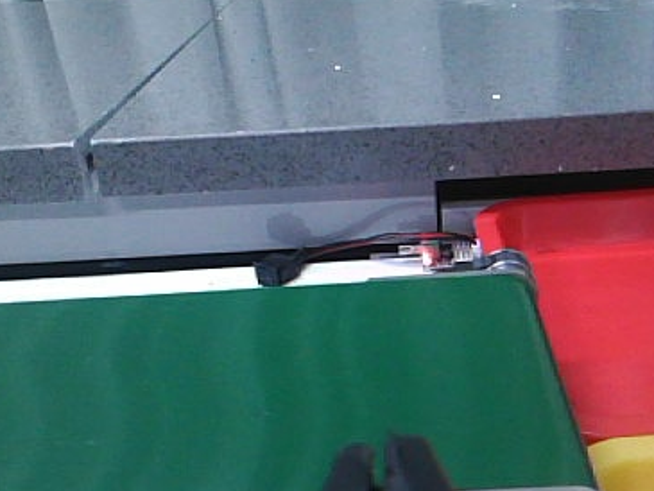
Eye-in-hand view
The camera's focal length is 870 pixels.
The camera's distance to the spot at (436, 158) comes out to 53.7cm.
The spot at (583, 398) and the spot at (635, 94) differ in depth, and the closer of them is the spot at (583, 398).
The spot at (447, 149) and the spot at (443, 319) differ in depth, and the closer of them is the spot at (443, 319).
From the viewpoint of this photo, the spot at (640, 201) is 54.1cm away.
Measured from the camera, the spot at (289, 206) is 57.6cm away.
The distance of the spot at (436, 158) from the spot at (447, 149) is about 0.9cm.
